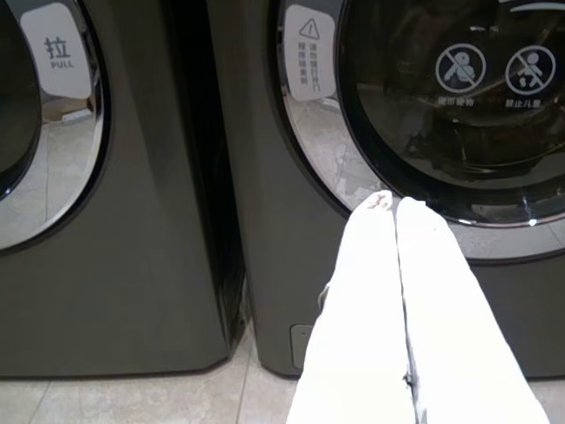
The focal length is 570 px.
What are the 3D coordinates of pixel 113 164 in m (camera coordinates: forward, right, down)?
(0.730, -0.206, -0.057)

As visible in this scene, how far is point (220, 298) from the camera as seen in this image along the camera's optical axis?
92.9 centimetres

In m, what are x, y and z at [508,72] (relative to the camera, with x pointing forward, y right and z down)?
(0.608, 0.247, -0.152)

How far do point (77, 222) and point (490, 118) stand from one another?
542 millimetres

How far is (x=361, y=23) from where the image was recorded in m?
0.591

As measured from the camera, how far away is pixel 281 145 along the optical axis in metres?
0.682

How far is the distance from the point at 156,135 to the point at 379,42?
0.955 feet

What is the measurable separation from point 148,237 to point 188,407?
12.74 inches

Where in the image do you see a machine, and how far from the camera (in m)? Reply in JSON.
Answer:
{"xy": [533, 83], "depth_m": 0.613}

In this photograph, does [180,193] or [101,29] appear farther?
[180,193]

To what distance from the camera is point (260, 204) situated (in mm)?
746

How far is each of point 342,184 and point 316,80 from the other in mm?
134

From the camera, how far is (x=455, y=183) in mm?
696

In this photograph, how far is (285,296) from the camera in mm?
838

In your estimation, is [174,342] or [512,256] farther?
[174,342]

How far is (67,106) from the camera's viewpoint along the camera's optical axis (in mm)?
680

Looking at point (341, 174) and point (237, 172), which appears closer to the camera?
point (341, 174)

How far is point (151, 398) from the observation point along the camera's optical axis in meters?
0.962
